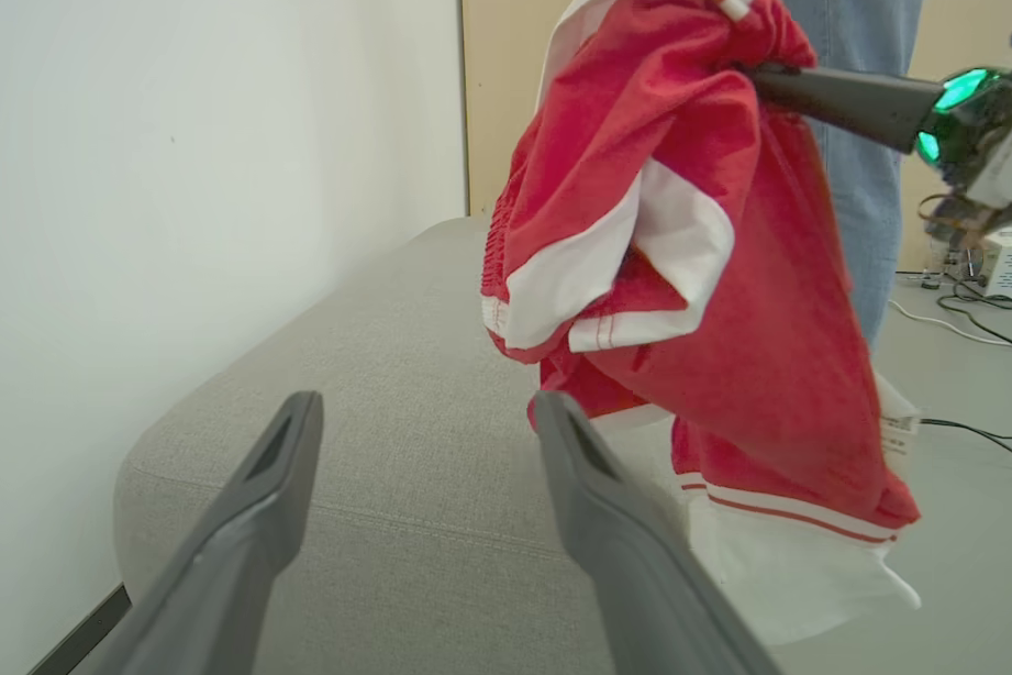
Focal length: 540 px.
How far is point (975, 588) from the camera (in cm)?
72.3
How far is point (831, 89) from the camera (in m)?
0.223
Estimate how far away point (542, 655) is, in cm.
40.3
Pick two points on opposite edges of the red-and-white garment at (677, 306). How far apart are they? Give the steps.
Actual size ≈ 16.0 cm
Opposite edges: (503, 353), (843, 263)
Size in pixels = sqrt((843 - 503)^2 + (353 - 263)^2) = 352 px
